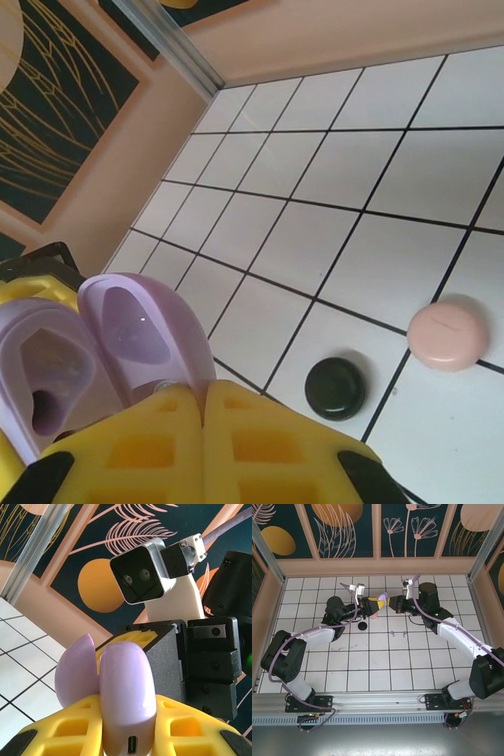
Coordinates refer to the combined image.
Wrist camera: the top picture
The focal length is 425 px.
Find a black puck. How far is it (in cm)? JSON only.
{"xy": [335, 388], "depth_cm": 32.9}
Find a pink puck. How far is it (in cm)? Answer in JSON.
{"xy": [447, 335], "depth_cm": 29.1}
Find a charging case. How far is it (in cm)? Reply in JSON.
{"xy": [83, 354], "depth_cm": 8.8}
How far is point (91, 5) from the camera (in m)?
0.681
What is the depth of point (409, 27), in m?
0.482
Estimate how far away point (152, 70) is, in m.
0.761
